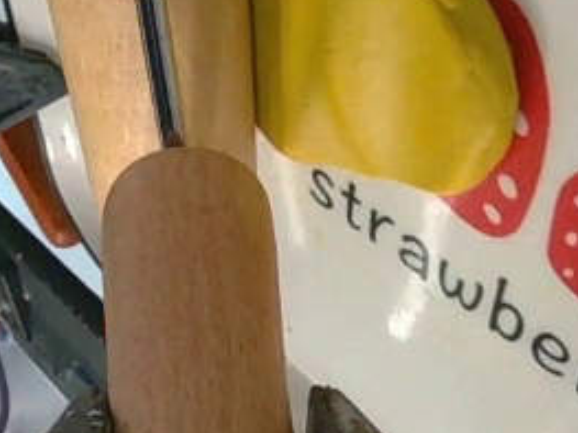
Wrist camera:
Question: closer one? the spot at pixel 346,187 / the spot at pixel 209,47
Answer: the spot at pixel 209,47

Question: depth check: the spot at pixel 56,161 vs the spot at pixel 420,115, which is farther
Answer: the spot at pixel 56,161

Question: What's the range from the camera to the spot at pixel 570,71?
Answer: roughly 15.9 cm

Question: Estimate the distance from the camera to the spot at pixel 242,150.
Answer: roughly 20.4 cm

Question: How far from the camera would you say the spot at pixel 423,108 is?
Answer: roughly 17.7 cm

